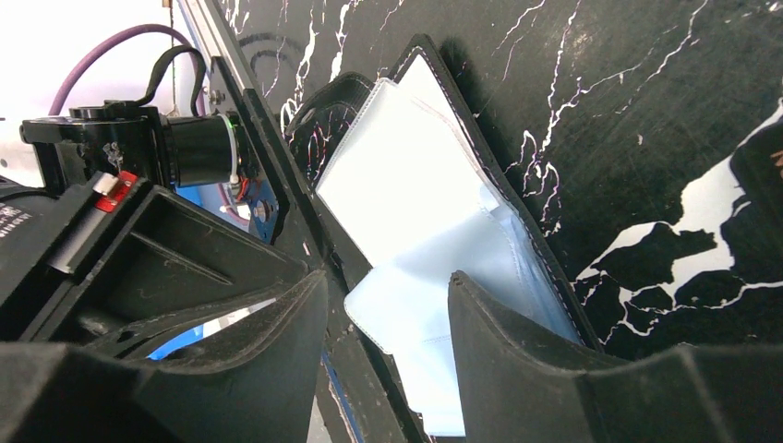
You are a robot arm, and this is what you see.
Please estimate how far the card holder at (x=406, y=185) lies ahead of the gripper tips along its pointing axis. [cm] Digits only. 3.6
